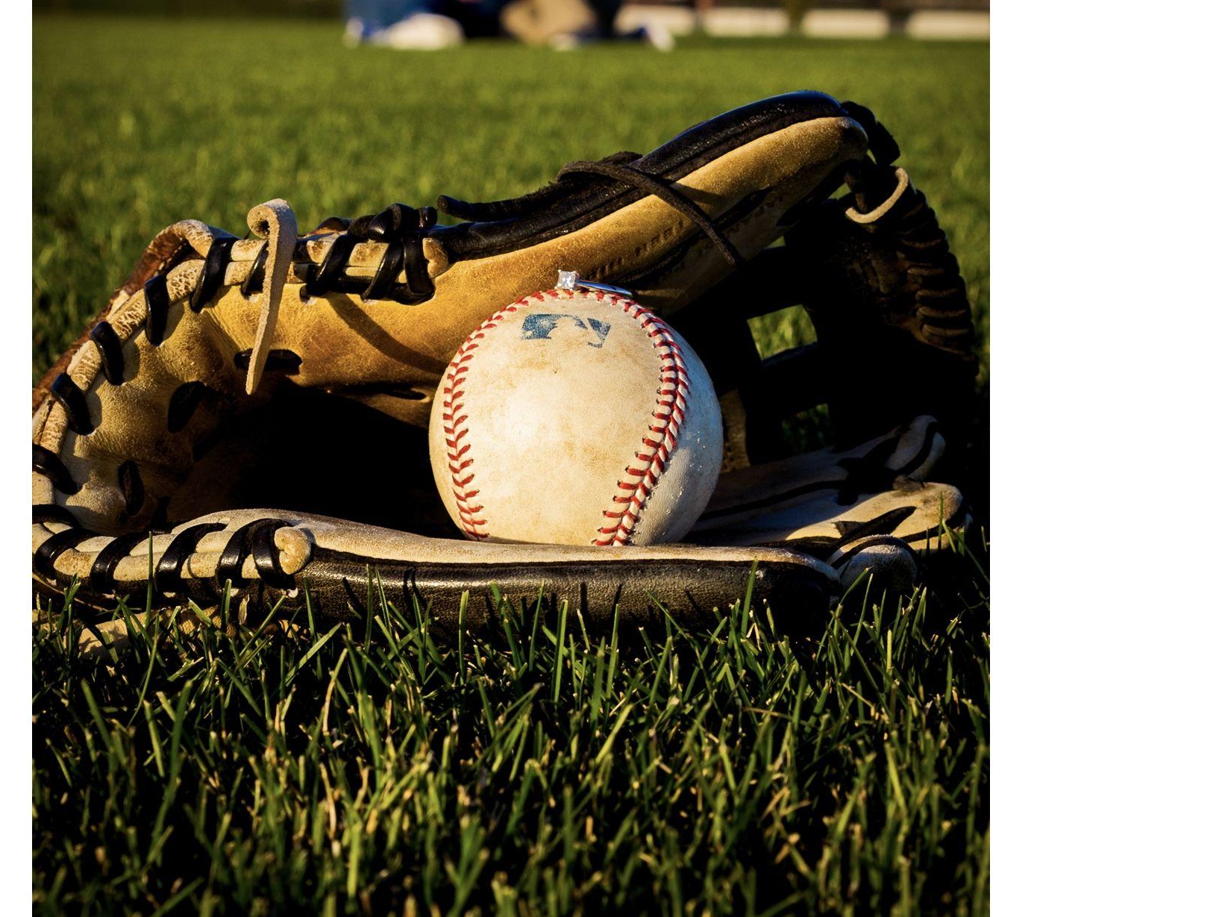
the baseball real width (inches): 2.9
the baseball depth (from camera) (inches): 23.2
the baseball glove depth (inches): 24.1
